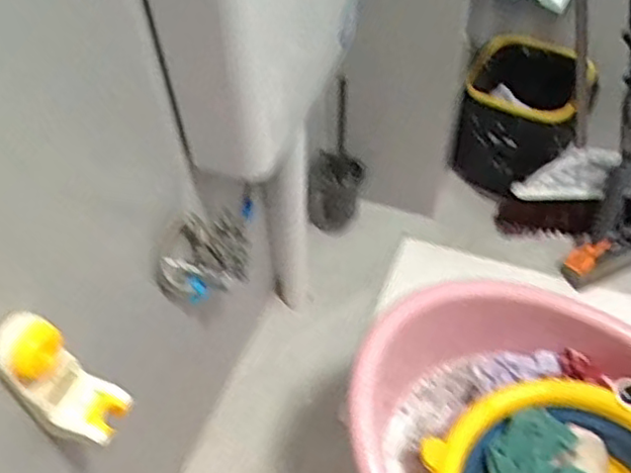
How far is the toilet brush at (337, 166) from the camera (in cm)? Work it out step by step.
Edges: (347, 81), (312, 224)
Physical size across the view ≈ 29.1 cm
Apparent size = √((347 - 312)² + (224 - 81)²) = 147 px
Focal length ≈ 650 px
Depth = focal length × physical size / apparent size = 650 × 29.1 / 147 = 128.7 cm
